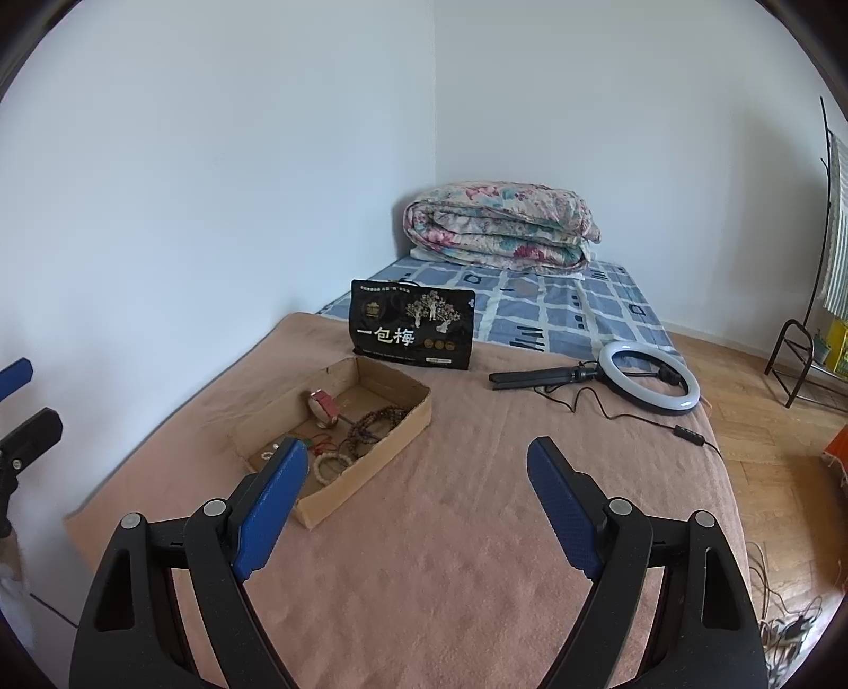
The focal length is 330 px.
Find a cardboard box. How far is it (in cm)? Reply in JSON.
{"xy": [363, 386], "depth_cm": 55.9}
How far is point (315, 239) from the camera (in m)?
0.813
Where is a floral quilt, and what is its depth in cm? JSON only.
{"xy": [525, 228], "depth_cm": 107.4}
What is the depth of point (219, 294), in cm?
56.8
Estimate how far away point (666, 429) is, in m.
0.438
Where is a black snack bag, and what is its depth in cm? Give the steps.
Position in the image: (396, 321)
Opposite edges: (348, 316), (472, 330)
Size in pixels = sqrt((472 - 348)^2 + (330 - 316)^2) = 125 px
Real size ≈ 23.4 cm
Depth = focal length * real size / size in pixels = 330 * 23.4 / 125 = 61.8 cm
